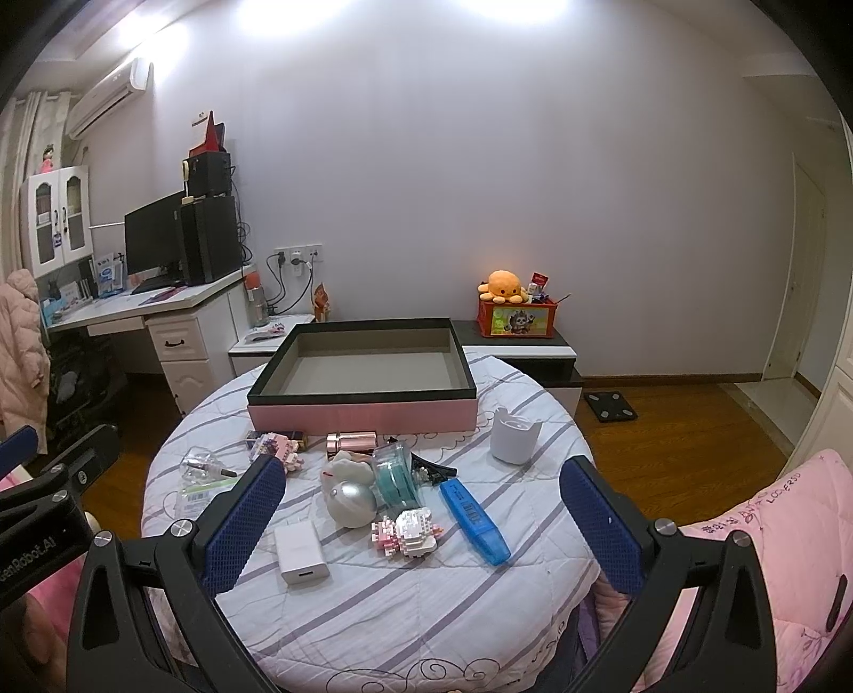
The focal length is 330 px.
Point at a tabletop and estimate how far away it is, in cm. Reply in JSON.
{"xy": [372, 612], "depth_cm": 19.6}
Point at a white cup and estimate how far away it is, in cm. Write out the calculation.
Location: (514, 435)
Opposite edges: (490, 430), (536, 444)
Span in pixels = √((536 - 490)² + (444 - 430)²) = 48 px
Real span ≈ 5.2 cm
Distance = focal length · real span / span in pixels = 330 · 5.2 / 48 = 35.8 cm
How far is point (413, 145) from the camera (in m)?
1.211
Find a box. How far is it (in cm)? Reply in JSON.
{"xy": [362, 413], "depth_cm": 37.5}
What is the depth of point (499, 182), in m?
1.282
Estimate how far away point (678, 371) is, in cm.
171.1
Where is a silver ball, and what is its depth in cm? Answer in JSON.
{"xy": [351, 501], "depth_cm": 25.9}
